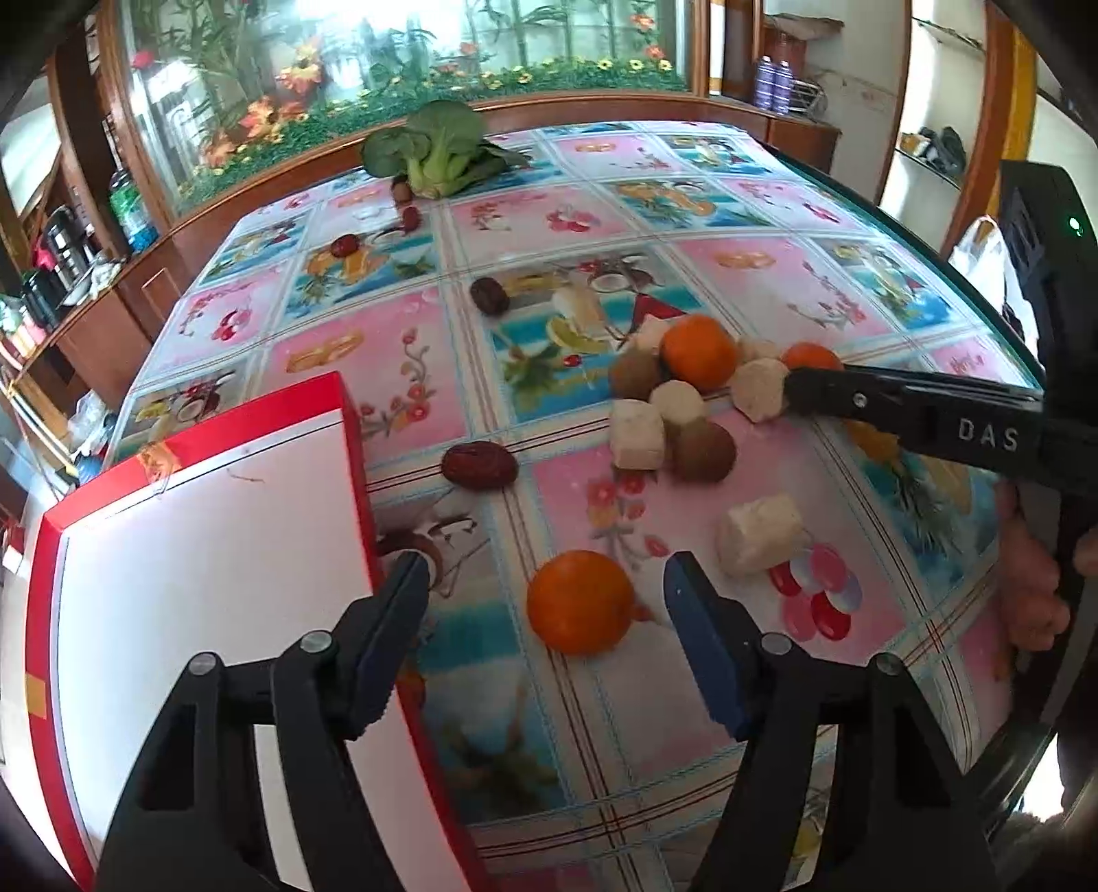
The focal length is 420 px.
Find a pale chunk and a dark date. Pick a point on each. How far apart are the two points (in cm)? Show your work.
Pale chunk: pixel (759, 534), depth ~ 12.1 cm
Dark date: pixel (479, 465), depth ~ 15.9 cm
Gap across the image ~ 9.6 cm
Depth gap = 15.9 - 12.1 = 3.8 cm
Total distance = sqrt(gap across the image**2 + depth gap**2) = sqrt(9.6**2 + 3.8**2) = 10.3 cm
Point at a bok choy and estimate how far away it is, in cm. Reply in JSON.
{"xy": [440, 155], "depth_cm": 31.9}
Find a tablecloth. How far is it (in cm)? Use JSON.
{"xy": [755, 275], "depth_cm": 24.5}
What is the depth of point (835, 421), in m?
0.172
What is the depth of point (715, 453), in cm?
14.8
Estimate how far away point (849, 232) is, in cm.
30.3
